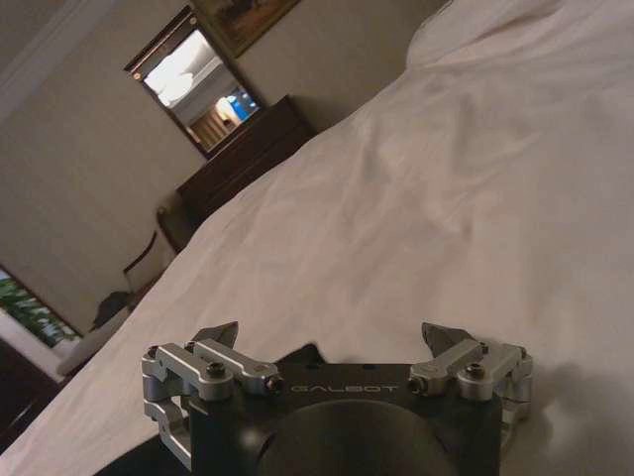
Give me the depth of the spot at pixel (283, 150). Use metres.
It's 2.903 m away.
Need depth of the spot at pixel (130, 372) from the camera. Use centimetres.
I'd say 48.5 cm.
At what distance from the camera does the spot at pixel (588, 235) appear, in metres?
Looks like 0.180 m.
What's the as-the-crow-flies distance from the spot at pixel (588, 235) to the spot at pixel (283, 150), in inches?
Roughly 111.3 in.
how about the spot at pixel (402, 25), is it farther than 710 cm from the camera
no
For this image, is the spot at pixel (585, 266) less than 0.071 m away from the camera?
no
